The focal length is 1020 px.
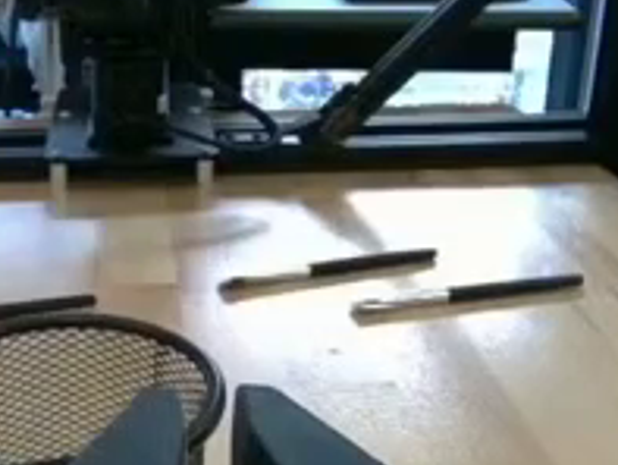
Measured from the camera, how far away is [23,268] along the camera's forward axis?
0.590 metres

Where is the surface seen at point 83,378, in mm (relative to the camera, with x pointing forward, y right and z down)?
(317, -72, 47)

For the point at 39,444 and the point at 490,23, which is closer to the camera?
the point at 39,444

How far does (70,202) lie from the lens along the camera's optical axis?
0.695 m

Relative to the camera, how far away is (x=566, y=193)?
29.58 inches

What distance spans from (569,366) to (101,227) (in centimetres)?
29.9

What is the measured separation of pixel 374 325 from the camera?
1.790 ft

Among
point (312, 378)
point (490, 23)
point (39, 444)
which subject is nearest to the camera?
point (39, 444)

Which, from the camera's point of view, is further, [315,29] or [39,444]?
[315,29]

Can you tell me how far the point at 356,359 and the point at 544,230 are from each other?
0.217 meters

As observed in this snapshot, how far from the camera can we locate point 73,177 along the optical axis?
2.427ft

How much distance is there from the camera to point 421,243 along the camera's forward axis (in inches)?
25.71

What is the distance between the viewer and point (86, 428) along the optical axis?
12.75 inches

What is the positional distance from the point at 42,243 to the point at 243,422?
1.821ft

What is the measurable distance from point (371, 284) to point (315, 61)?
1.357 feet

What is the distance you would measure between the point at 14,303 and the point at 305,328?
0.160m

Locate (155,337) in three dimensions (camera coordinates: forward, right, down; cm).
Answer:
(30.6, -4.7, 3.2)

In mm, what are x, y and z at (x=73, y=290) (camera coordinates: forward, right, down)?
(566, -134, 33)

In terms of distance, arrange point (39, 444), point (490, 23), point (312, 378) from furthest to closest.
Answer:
point (490, 23), point (312, 378), point (39, 444)

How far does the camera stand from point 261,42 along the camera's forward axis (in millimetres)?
955

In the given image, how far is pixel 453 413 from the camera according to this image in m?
0.470

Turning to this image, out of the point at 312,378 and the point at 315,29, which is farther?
the point at 315,29

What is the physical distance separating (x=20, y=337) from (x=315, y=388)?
20.1cm
